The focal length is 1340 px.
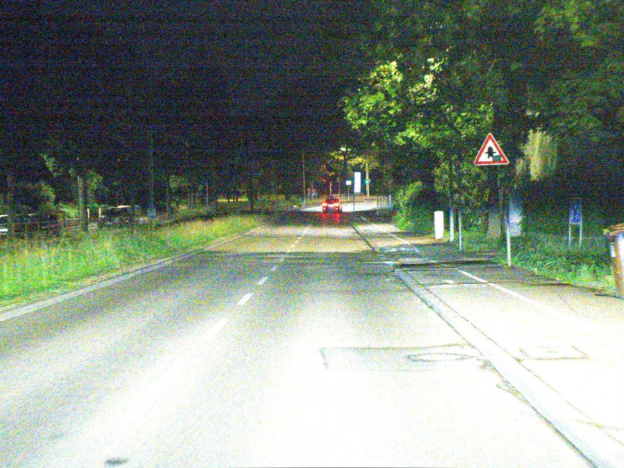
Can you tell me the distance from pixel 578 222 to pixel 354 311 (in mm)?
24317

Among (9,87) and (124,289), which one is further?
(9,87)

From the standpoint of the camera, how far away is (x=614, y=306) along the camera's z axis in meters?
18.8

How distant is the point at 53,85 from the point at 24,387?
2081 inches

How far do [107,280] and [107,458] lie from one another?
19657 mm

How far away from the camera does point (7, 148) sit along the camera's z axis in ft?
204

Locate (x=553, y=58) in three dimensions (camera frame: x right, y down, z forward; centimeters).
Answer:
(444, -321, 2447)

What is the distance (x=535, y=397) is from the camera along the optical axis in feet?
34.9

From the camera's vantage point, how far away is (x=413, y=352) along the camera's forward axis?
48.2 feet

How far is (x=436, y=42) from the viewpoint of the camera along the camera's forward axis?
84.6 ft

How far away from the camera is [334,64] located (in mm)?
46013

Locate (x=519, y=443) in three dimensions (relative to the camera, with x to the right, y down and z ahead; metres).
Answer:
(1.38, 1.38, 8.85)

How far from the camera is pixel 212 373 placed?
12734 millimetres

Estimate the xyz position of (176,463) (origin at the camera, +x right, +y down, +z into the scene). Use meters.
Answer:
(-0.82, 1.39, 8.18)

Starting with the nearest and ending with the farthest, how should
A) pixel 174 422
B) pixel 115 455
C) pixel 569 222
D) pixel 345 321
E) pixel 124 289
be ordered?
pixel 115 455
pixel 174 422
pixel 345 321
pixel 124 289
pixel 569 222

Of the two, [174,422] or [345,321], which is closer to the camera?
[174,422]

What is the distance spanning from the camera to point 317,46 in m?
45.8

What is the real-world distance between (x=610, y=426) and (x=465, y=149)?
39.0m

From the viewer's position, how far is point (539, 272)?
95.7 feet

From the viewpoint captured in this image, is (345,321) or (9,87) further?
(9,87)

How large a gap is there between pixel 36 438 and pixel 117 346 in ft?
20.5

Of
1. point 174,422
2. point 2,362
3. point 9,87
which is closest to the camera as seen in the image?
point 174,422

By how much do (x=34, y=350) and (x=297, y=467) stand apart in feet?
24.2
